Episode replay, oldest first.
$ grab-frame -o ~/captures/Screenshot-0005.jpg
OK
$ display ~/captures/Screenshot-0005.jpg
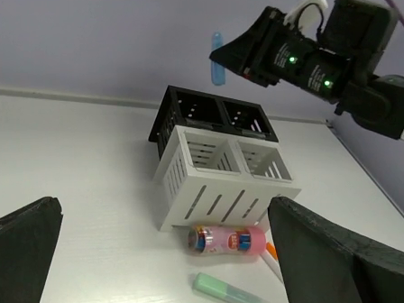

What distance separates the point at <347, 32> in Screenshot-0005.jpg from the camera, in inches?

16.3 inches

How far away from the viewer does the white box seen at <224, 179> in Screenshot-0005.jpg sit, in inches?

19.1 inches

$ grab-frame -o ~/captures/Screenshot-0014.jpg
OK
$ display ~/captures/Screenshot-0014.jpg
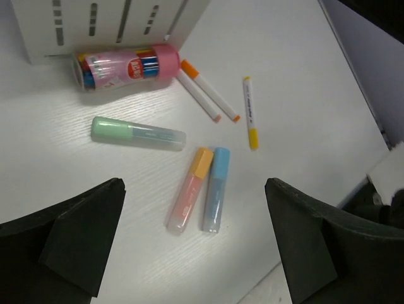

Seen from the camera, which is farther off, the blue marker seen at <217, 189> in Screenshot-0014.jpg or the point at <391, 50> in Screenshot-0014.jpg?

the point at <391, 50> in Screenshot-0014.jpg

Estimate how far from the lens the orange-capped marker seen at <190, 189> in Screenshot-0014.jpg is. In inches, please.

12.7 inches

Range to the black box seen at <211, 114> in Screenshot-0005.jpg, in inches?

25.3 inches

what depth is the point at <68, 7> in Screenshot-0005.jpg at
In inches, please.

24.2 inches

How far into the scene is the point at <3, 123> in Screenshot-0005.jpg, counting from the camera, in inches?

22.7 inches

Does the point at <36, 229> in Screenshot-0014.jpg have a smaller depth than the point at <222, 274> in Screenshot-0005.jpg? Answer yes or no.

yes

